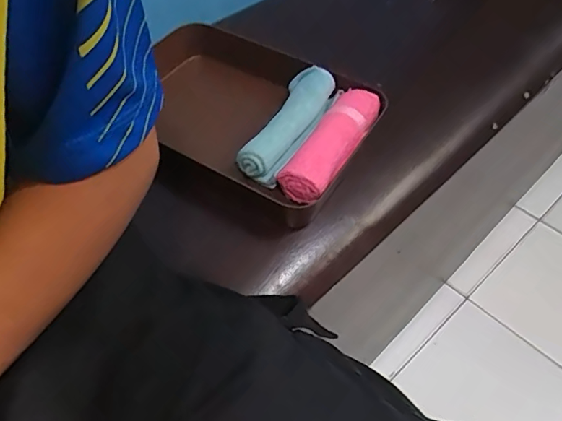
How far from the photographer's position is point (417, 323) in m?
1.13

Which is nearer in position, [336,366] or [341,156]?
[336,366]

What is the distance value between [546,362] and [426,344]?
225 millimetres

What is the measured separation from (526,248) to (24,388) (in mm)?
1295

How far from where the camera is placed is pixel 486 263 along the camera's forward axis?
4.686 ft

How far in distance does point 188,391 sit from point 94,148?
0.478ft

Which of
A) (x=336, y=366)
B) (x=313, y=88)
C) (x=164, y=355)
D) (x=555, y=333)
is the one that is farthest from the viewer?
(x=555, y=333)

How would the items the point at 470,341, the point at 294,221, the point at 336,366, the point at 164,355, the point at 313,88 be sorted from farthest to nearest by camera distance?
the point at 470,341, the point at 313,88, the point at 294,221, the point at 336,366, the point at 164,355

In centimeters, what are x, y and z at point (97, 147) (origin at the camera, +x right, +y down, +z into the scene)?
(-10.0, -3.4, 26.9)

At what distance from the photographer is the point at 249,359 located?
300 millimetres

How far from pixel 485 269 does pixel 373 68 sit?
71.9 cm

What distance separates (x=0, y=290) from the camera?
0.847 feet

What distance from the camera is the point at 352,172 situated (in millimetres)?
517

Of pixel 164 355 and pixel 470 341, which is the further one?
pixel 470 341

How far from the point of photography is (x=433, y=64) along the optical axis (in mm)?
842

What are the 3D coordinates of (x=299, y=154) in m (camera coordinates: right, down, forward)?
(0.017, -0.051, 0.457)

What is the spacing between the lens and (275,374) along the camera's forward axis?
0.982ft

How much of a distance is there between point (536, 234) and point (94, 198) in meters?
1.23

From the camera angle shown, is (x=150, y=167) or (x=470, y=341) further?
(x=470, y=341)

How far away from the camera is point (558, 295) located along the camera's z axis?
1296 millimetres

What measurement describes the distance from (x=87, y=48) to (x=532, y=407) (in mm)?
1048

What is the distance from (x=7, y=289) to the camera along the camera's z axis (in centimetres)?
26.1

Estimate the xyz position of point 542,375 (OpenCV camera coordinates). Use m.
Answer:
(0.511, 0.323, 0.960)
